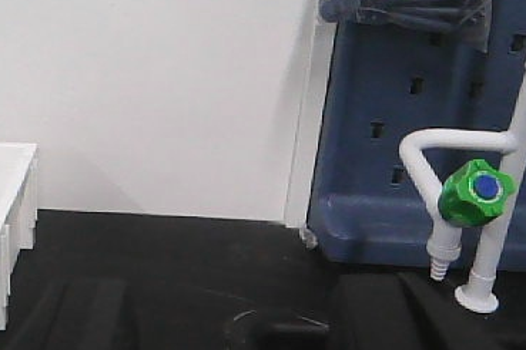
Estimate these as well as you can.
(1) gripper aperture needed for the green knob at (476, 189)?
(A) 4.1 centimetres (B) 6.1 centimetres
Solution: A
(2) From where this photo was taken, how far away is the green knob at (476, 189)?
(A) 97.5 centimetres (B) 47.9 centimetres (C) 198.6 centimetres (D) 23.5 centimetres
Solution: B
